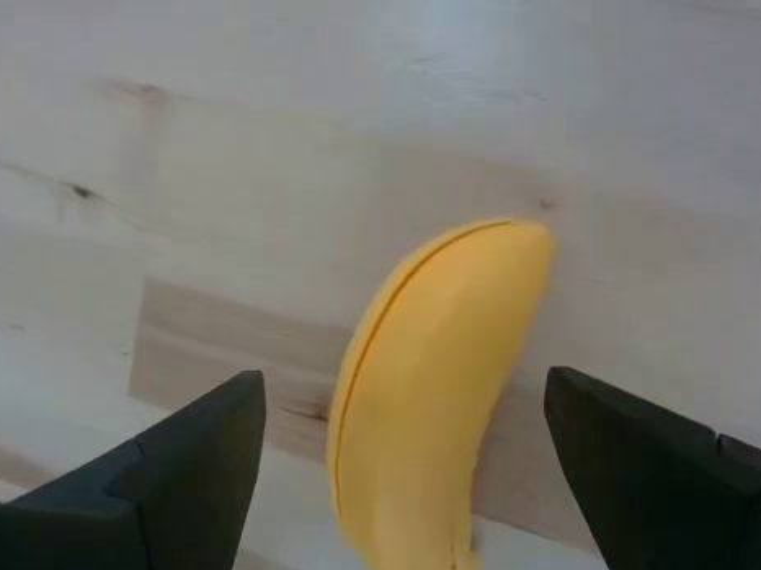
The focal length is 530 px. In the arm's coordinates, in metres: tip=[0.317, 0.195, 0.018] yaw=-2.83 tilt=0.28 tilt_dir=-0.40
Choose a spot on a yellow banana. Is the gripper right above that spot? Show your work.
Yellow banana: at (428, 400)
Going straight down, the gripper lands at: (406, 385)
Gap right in the picture: about 0.005 m
Gap up in the picture: about -0.005 m
Picture right, in the arm's axes = (cos(yaw), sin(yaw)) = (cos(-2.83), sin(-2.83)) = (-0.952, -0.307)
Picture up, in the arm's axes = (-sin(yaw), cos(yaw)) = (0.307, -0.952)
Move = gap right * picture right + gap up * picture up = 0.005 * (-0.952, -0.307) + (-0.005) * (0.307, -0.952) = (-0.006, 0.003) m
Target = tip + move = (0.317, 0.195) + (-0.006, 0.003) = (0.311, 0.198) m
Distance to move = sqrt((-0.006)^2 + 0.003^2) = 0.007 m
Lined up (within 0.02 m)? 0.007 < 0.02, so yes
